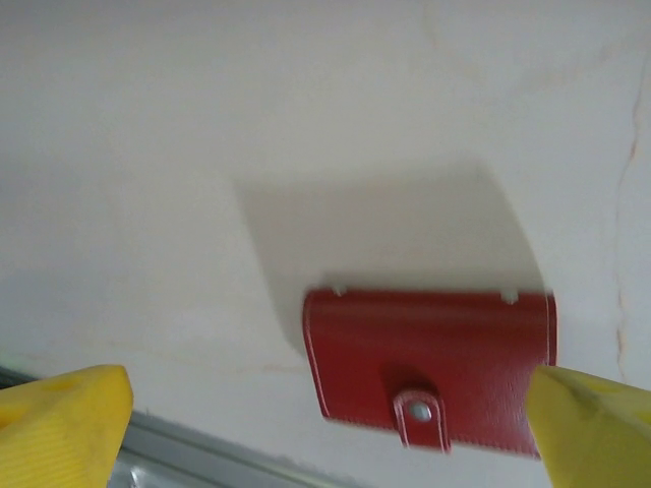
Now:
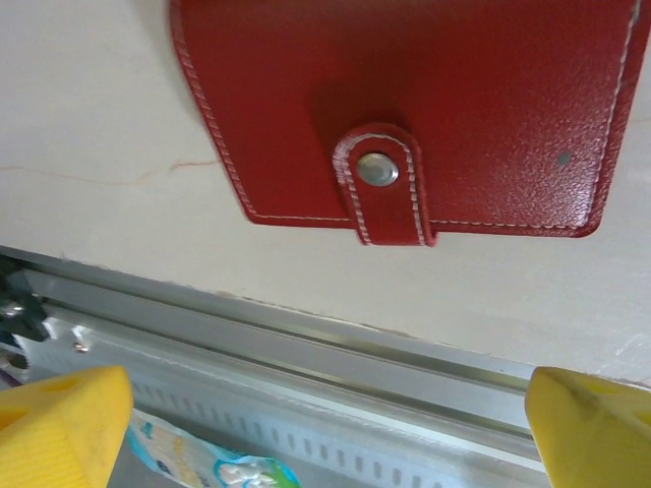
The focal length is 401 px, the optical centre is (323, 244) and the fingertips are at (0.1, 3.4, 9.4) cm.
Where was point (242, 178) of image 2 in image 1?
[326, 396]
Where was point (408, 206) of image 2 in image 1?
[436, 433]
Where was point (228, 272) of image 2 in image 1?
[290, 443]
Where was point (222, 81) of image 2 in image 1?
[327, 347]
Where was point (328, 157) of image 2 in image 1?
[387, 396]
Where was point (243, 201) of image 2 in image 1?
[323, 408]
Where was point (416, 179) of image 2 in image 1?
[441, 420]
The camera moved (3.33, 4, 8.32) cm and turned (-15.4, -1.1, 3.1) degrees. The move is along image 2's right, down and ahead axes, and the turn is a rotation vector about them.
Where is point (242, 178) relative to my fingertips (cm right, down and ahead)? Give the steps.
Match in image 1: (326, 396)
Lens distortion: small
With the camera's turn undone = (326, 396) rotated by (15.4, 1.1, -3.1) degrees = (338, 281)
Parallax in y = 281 - 178 = 103 px
Pixels from centre = 281 - 244 = 37 px
Depth = (focal length * move down - pixels from centre * move ahead) / parallax = (401 * 4 - 37 * 8.32) / 103 = (1604 - 307.84) / 103 = 1296.16 / 103 = 12.6 cm
Right of the camera = (x - centre x) * depth / focal length = (242 - 323) * 12.6 / 401 = -2.5 cm
Down from the camera = (y - centre y) * depth / focal length = (178 - 244) * 12.6 / 401 = -2.1 cm
Offset = (right, down, depth) - fingertips = (-2.5, -2.1, 12.6) - (0.1, 3.4, 9.4) = (-2.6, -5.5, 3.2) cm
Between the fingers? no
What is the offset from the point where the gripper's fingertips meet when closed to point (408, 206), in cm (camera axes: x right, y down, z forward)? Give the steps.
Match in image 1: (436, 433)
Lens distortion: small
With the camera's turn undone = (436, 433) rotated by (15.4, 1.1, -3.1) degrees = (441, 308)
Parallax in y = 308 - 206 = 102 px
Pixels from centre = 308 - 244 = 64 px
Depth = (focal length * move down - pixels from centre * move ahead) / parallax = (401 * 4 - 64 * 8.32) / 102 = (1604 - 532.48) / 102 = 1071.52 / 102 = 10.5 cm
Right of the camera = (x - centre x) * depth / focal length = (408 - 323) * 10.5 / 401 = 2.2 cm
Down from the camera = (y - centre y) * depth / focal length = (206 - 244) * 10.5 / 401 = -1.0 cm
Offset = (right, down, depth) - fingertips = (2.2, -1.0, 10.5) - (0.1, 3.4, 9.4) = (2.1, -4.4, 1.1) cm
Between the fingers? no
